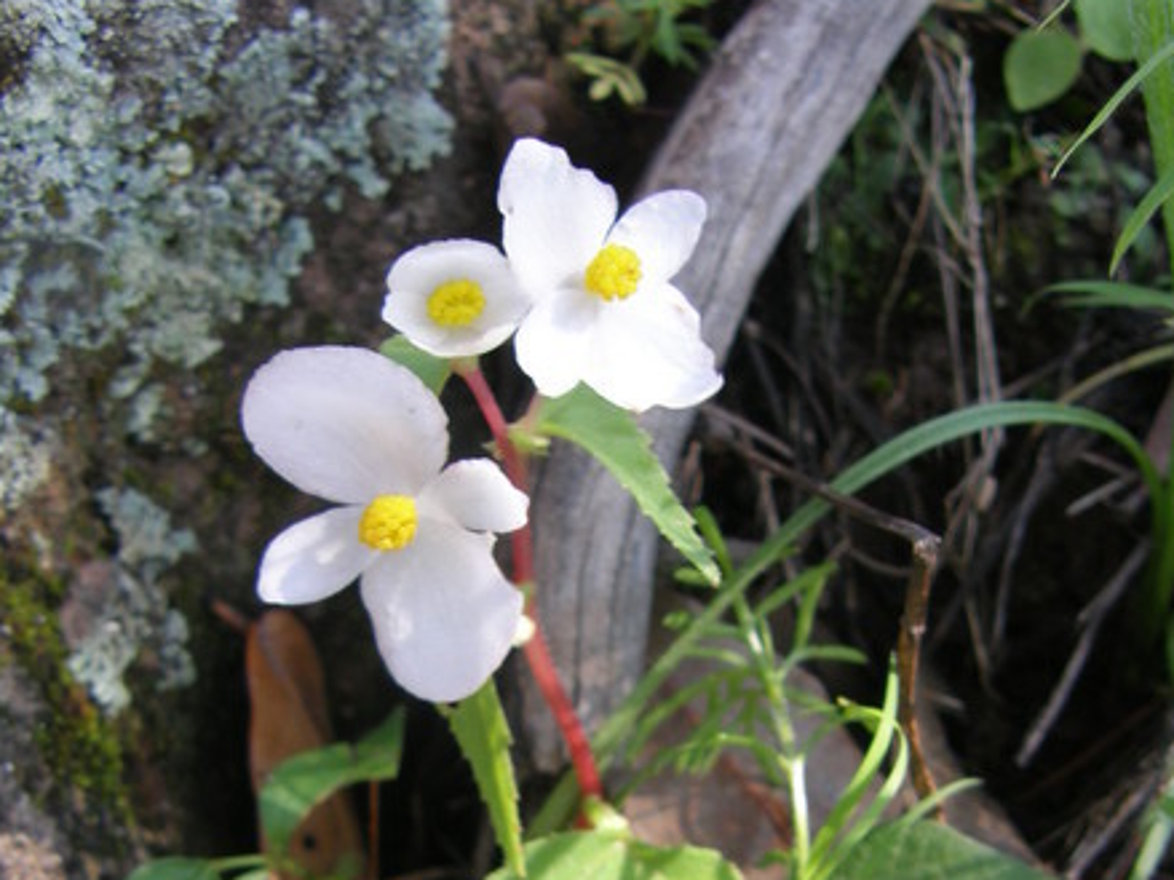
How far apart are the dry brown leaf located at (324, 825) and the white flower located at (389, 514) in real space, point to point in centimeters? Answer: Close to 8.0 centimeters.
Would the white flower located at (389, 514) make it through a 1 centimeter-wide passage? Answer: Nope
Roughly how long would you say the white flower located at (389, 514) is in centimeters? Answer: around 3.5 centimeters
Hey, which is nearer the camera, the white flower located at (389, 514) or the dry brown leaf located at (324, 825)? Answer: the white flower
